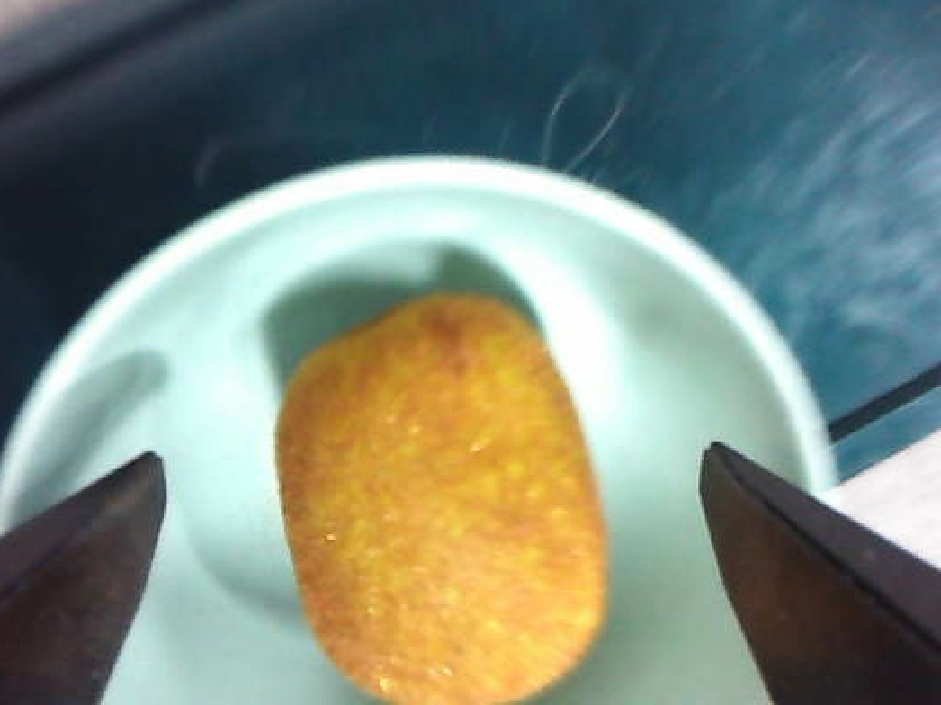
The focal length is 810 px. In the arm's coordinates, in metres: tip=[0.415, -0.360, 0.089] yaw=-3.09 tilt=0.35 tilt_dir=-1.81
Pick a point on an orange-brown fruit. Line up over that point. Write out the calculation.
Orange-brown fruit: at (445, 517)
Going straight down, the gripper lands at: (437, 459)
Gap right in the picture ≈ 0.001 m
Gap up in the picture ≈ -0.009 m
Picture right, in the arm's axes = (cos(yaw), sin(yaw)) = (cos(-3.09), sin(-3.09)) = (-0.999, -0.052)
Picture up, in the arm's axes = (-sin(yaw), cos(yaw)) = (0.052, -0.999)
Move = gap right · picture right + gap up · picture up = 0.001 · (-0.999, -0.052) + (-0.009) · (0.052, -0.999) = (-0.001, 0.009) m
Target = tip + move = (0.415, -0.360) + (-0.001, 0.009) = (0.414, -0.351) m
Length of the move = √((-0.001)² + 0.009²) = 0.009 m
Lined up to begin with (within 0.02 m)? 0.009 < 0.02, so yes
